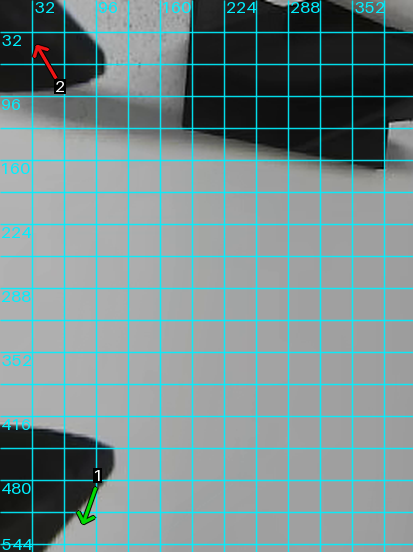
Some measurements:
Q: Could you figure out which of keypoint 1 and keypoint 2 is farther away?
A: Keypoint 1
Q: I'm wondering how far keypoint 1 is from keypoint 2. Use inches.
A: 13.1 inches
